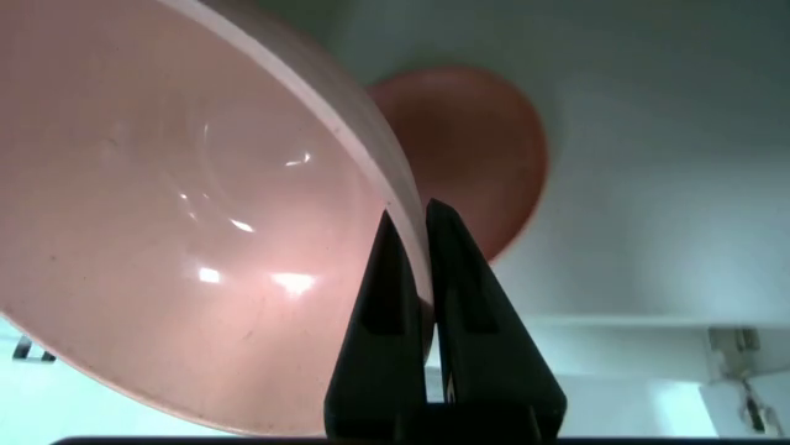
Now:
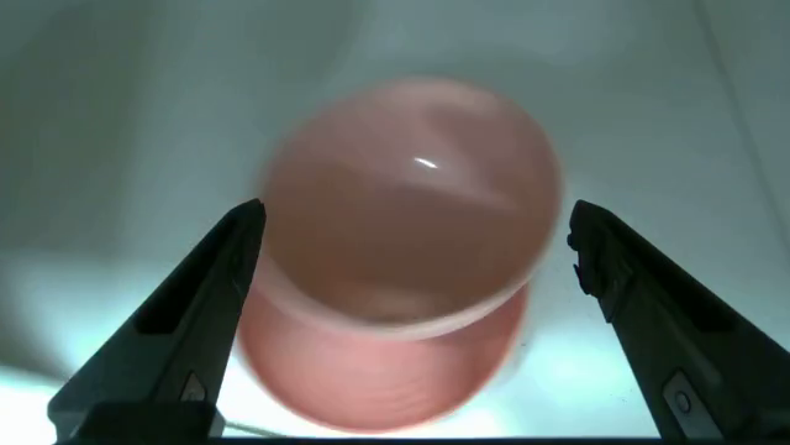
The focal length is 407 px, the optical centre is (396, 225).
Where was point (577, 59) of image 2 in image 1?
out of view
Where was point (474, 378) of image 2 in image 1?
[501, 241]
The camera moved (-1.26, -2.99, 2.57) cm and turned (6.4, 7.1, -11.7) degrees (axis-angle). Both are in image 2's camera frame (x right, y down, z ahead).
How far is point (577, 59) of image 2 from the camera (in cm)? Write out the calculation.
Same point in image 1: out of view, so can't triangulate
Depth ≈ 29.5 cm
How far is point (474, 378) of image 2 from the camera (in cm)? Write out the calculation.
Same point in image 1: (501, 241)
Lens distortion: small
Without the rotation = (501, 241) rotated by (-6.4, -7.1, 11.7) degrees = (440, 302)
Disparity in y = 302 − 378 = -76 px
Pixels from centre = 302 − 225 = 77 px
Depth = (focal length × move down − pixels from centre × move ahead) / disparity = (407 × (-2.99) − 77 × 2.57) / (-76) = (-1216.93 − 197.89) / (-76) = -1414.82 / (-76) = 18.6 cm
